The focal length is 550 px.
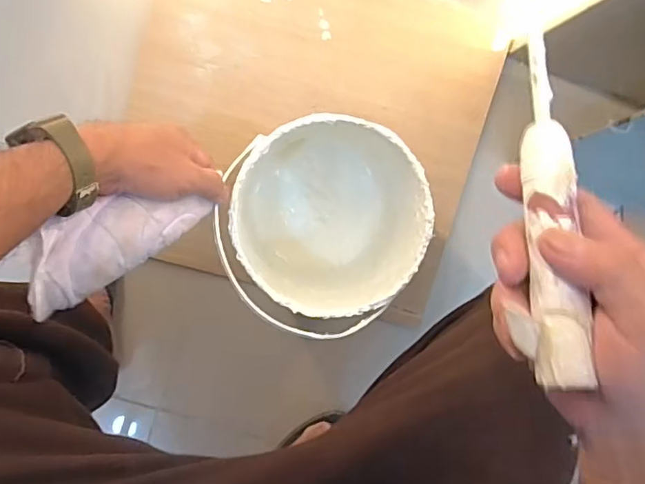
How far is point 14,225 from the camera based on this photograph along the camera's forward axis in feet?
0.94

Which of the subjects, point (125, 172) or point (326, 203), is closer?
point (125, 172)

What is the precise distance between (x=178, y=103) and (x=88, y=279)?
328 mm

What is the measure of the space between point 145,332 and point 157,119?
0.26 meters

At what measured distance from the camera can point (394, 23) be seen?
0.66 metres

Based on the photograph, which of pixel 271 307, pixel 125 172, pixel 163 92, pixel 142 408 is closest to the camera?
pixel 125 172

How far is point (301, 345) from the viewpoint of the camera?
677 mm

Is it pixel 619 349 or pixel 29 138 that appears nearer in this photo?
pixel 619 349

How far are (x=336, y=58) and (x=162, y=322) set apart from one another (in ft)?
1.28

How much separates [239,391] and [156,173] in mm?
378

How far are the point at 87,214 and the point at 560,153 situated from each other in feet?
0.96

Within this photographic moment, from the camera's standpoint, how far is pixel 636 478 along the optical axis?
257 millimetres

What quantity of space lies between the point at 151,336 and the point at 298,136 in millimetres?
309

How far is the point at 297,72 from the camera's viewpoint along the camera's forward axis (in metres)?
0.66

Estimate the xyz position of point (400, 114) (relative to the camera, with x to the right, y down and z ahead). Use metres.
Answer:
(0.095, -0.158, 0.682)

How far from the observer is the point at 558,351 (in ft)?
0.81

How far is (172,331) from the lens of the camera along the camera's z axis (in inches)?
26.79

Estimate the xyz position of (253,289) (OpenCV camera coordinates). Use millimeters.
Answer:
(-60, 41, 473)

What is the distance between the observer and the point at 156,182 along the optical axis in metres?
0.37

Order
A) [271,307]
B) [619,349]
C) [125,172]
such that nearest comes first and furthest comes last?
[619,349]
[125,172]
[271,307]

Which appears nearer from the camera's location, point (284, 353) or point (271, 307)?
point (271, 307)

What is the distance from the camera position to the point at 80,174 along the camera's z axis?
32.4cm

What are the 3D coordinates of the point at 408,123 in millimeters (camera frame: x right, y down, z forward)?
(105, -147, 685)
